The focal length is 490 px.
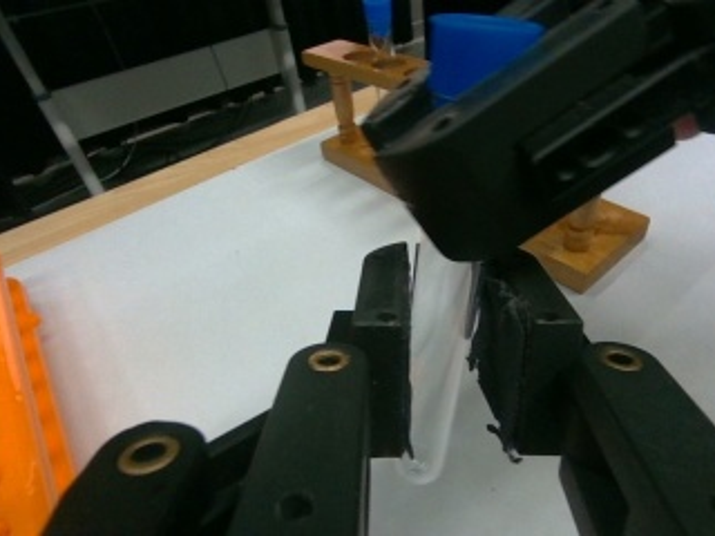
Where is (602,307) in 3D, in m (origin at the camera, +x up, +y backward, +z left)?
(-0.020, -0.240, -0.126)

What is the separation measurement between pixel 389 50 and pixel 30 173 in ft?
6.570

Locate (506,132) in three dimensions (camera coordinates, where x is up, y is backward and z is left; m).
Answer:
(0.019, -0.067, -0.021)

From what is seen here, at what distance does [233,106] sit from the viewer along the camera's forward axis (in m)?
2.223

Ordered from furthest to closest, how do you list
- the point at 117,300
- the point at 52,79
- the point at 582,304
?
the point at 52,79, the point at 117,300, the point at 582,304

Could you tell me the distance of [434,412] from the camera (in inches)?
3.69

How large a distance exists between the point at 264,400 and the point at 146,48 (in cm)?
187.5

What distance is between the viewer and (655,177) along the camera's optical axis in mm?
320

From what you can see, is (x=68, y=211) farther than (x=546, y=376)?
Yes

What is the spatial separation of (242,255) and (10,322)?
125 millimetres

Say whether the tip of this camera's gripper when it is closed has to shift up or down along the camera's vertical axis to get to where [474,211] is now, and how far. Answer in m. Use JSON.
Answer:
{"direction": "up", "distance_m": 0.016}

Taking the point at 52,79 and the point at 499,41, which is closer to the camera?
the point at 499,41

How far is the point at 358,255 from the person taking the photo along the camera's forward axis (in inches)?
11.85

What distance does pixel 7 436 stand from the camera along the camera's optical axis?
0.576ft

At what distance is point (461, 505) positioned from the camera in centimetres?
17.8

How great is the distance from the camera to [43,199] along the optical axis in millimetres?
1802

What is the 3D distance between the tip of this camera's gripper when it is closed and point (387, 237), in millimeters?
201

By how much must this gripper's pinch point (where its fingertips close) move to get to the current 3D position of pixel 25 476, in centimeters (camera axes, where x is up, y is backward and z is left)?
(-5.9, -5.1, 12.5)

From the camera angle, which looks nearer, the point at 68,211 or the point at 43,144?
the point at 68,211

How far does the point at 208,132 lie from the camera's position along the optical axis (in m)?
2.045

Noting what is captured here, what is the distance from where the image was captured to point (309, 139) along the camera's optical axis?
438mm

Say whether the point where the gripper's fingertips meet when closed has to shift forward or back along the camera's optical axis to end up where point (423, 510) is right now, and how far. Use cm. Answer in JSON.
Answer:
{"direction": "forward", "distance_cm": 6.7}

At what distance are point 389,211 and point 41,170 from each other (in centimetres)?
202.5

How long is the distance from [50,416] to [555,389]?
0.223 meters

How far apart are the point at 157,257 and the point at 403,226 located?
0.163 meters

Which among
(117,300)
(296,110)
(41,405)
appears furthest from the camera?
(296,110)

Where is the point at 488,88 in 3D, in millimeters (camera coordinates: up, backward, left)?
(27, -71, -20)
